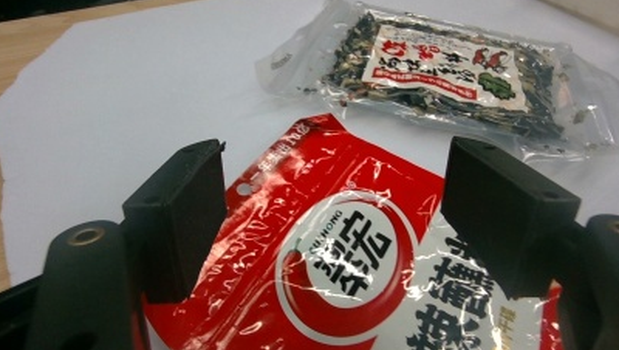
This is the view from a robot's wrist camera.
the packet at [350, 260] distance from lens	0.165 m.
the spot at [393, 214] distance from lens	0.185 m.
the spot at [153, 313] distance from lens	0.142 m.
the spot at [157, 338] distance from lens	0.139 m.
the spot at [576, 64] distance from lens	0.280 m.
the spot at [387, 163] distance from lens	0.209 m.
